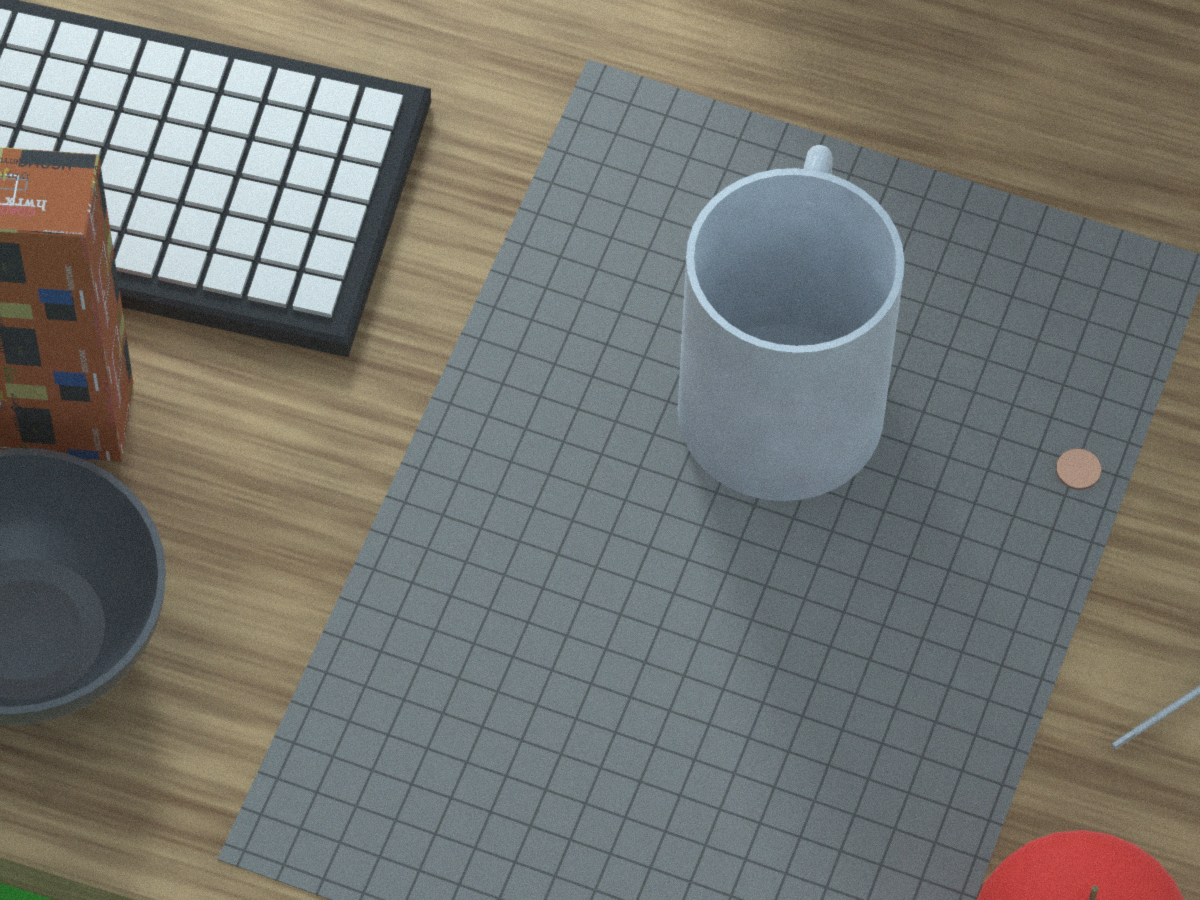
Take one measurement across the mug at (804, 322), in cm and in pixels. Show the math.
Actual size ≈ 8.1 cm
Endpoints: (683, 316), (895, 328)
Size in the image = √((895 − 683)² + (328 − 316)²) = 212 px
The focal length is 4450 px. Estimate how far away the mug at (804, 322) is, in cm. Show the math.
Depth = focal length × actual size / size in the image = 4450 × 8.1 / 212 = 170.0 cm
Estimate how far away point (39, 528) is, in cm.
175.9
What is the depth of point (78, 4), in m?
1.902
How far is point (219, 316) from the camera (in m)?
1.810
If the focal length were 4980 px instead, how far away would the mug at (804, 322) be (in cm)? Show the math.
Depth = focal length × actual size / size in the image = 4980 × 8.1 / 212 = 190.3 cm
